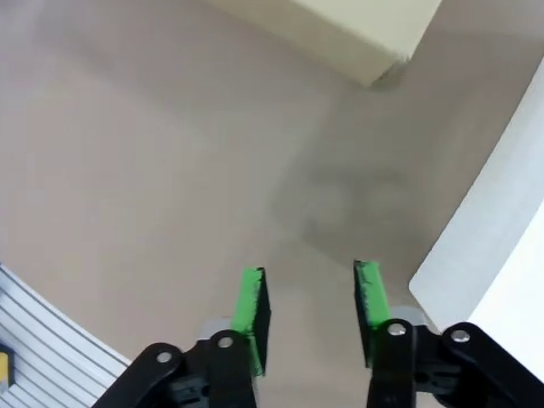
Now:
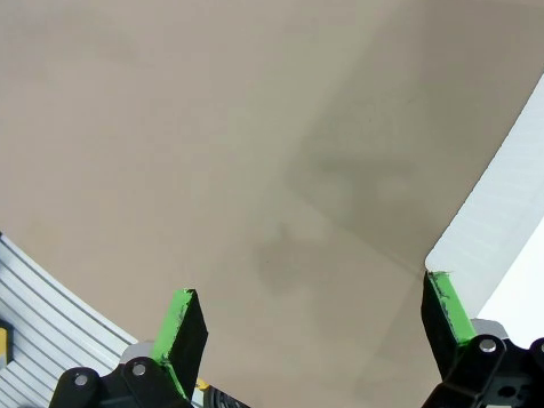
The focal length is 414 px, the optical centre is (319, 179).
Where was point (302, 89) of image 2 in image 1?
[288, 122]
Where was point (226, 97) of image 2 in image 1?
[216, 132]
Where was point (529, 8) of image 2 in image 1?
[508, 33]
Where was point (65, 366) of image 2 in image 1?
[65, 387]
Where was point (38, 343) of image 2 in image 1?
[38, 366]
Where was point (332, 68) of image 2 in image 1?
[316, 100]
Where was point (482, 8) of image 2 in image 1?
[462, 36]
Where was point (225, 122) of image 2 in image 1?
[215, 156]
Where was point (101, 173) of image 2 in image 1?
[97, 205]
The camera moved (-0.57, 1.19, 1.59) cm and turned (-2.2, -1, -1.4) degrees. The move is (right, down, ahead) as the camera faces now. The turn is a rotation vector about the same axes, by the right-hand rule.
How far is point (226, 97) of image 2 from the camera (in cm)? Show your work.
In image 1: (216, 132)
Lens distortion: small
Without the rotation = (216, 132) rotated by (2.2, 1, 1.4) degrees = (224, 114)
Disparity in y = 114 − 97 = 17 px
Pixels from centre = 114 − 179 = -65 px
Depth = (focal length × move down − pixels from centre × move ahead) / disparity = (414 × 1.19 − (-65) × 1.59) / 17 = (492.66 − (-103.35)) / 17 = 596.01 / 17 = 35.1 cm
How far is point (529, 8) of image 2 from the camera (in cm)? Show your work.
In image 1: (508, 33)
Lens distortion: too large to triangulate
Depth by eye ≈ 35.8 cm
